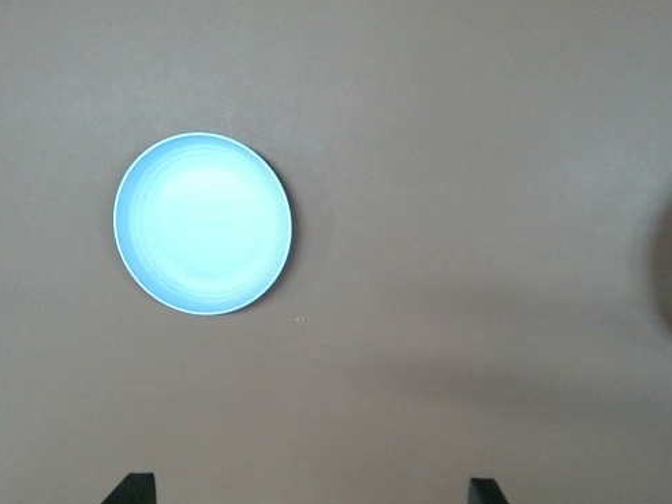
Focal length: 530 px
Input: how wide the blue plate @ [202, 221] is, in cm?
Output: 19.8 cm
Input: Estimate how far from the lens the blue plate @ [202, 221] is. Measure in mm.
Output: 599 mm
